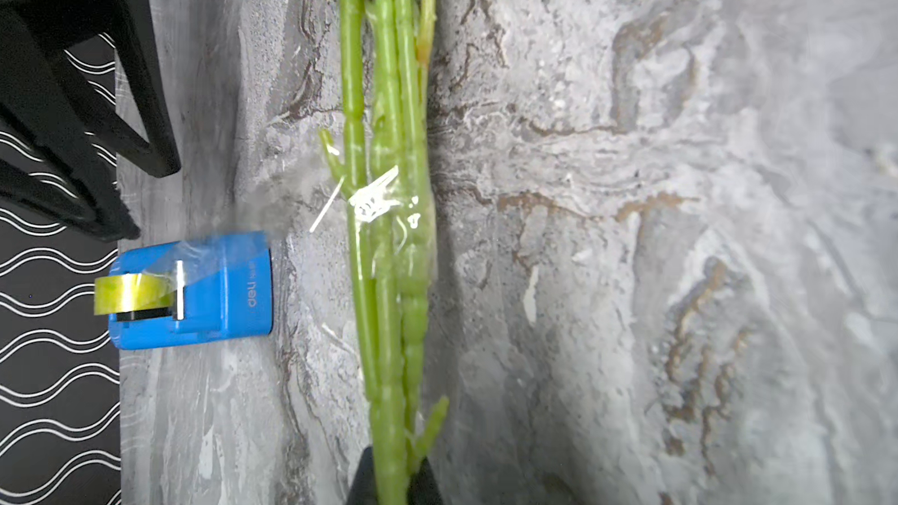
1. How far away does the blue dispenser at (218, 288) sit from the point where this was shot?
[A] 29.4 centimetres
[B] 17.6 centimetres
B
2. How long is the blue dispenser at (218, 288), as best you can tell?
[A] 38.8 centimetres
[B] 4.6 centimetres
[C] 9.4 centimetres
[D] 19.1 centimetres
C
